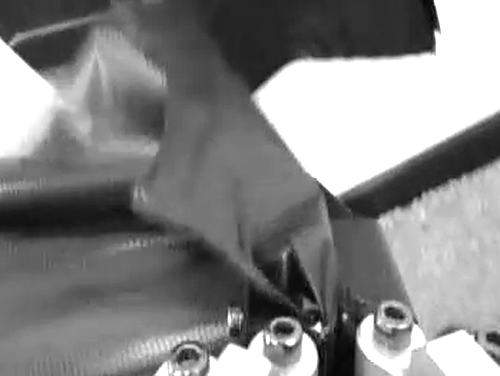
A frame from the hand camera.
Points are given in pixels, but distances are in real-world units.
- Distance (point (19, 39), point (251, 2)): 173 mm
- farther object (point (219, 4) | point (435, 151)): point (435, 151)
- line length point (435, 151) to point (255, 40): 215 mm
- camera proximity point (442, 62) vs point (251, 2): point (251, 2)
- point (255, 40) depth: 370 mm
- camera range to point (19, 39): 347 mm
